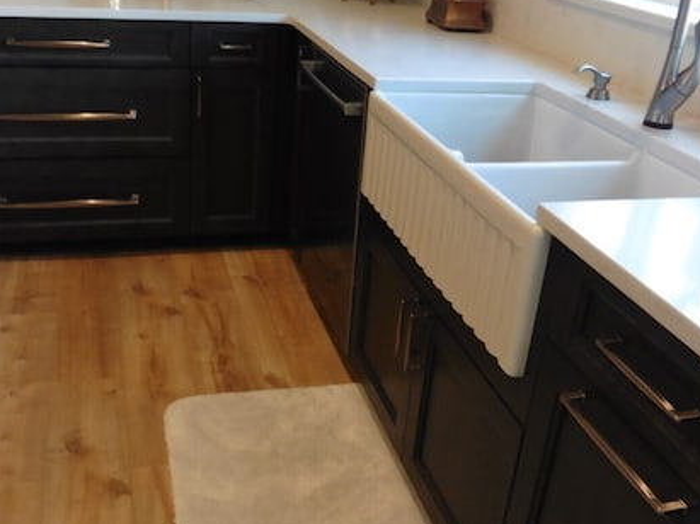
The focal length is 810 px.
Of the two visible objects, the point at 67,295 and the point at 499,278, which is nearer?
the point at 499,278

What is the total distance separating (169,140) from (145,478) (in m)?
1.31

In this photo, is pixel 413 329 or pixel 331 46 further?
pixel 331 46

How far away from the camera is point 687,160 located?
150 cm

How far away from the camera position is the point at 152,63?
2641 mm

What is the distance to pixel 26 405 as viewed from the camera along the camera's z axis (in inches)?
81.4

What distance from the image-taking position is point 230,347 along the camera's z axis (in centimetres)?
240

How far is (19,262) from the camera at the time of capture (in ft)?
9.24

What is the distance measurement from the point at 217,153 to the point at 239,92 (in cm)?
23

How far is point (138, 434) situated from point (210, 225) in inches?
43.4

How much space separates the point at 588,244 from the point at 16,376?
1694 mm

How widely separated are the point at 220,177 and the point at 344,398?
1.06 meters

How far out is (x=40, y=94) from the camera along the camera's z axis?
2.59m

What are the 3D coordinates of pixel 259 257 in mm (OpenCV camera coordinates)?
(-339, -16, 3007)

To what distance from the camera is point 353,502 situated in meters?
1.83

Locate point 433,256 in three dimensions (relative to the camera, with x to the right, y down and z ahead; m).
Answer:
(0.16, -0.01, 1.54)

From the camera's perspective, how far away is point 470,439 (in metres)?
1.49

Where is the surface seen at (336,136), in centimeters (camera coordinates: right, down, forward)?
(-4, -34, 222)

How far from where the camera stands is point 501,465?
53.8 inches

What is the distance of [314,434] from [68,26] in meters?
1.50

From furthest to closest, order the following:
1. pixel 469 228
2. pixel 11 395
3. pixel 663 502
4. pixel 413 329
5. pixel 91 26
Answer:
1. pixel 91 26
2. pixel 11 395
3. pixel 413 329
4. pixel 469 228
5. pixel 663 502

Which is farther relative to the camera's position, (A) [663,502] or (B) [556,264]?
(B) [556,264]

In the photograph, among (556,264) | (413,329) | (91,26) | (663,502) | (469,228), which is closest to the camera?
(663,502)
